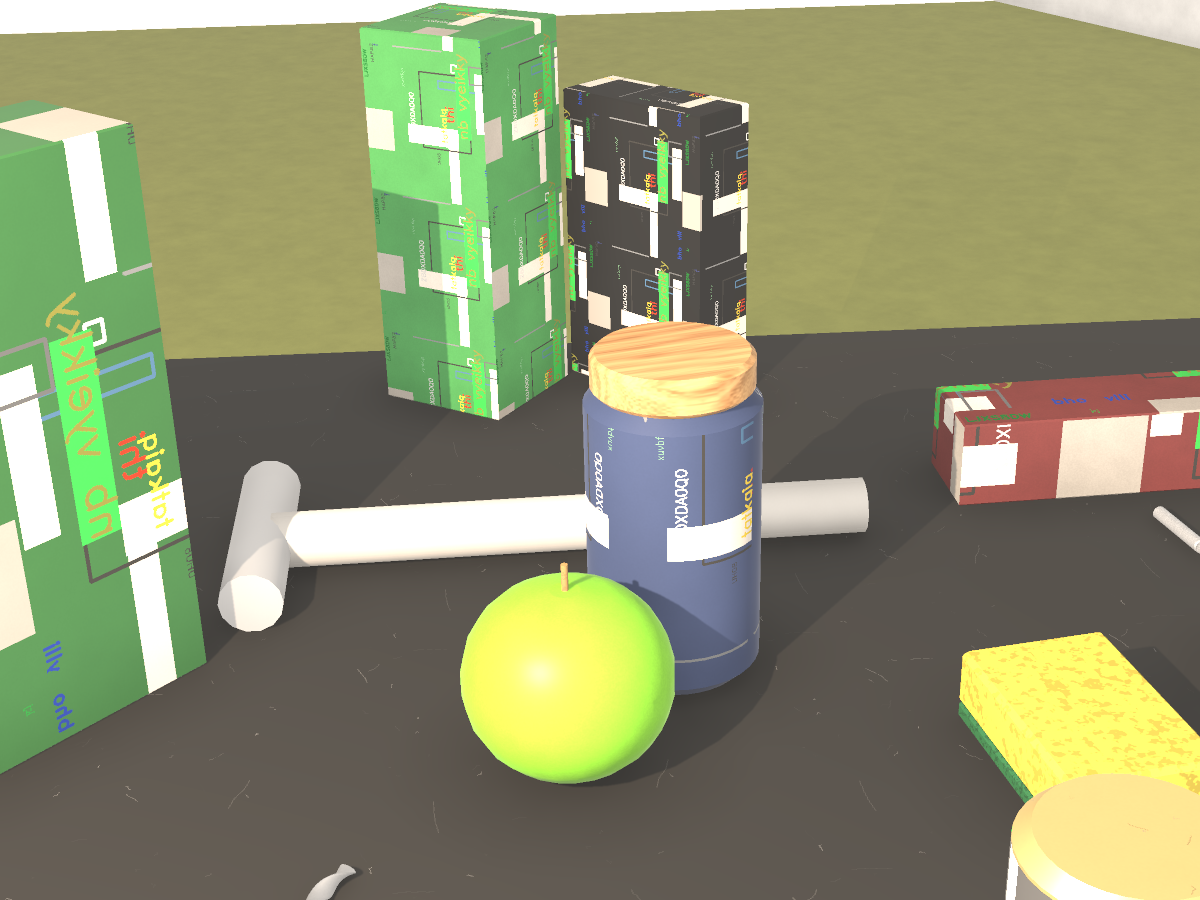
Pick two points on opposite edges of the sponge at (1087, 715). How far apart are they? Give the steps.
Physical size ≈ 7.7 cm
Edge pixels: (964, 721), (1176, 712)
Apparent size = √((1176 - 964)² + (721 - 712)²) = 212 px
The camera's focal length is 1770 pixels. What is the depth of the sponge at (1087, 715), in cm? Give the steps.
Distance = focal length × physical size / apparent size = 1770 × 7.7 / 212 = 64.3 cm
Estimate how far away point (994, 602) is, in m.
0.745
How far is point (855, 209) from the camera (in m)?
3.340
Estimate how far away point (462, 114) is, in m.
0.863
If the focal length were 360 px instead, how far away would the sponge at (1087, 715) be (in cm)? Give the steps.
Distance = focal length × physical size / apparent size = 360 × 7.7 / 212 = 13.1 cm
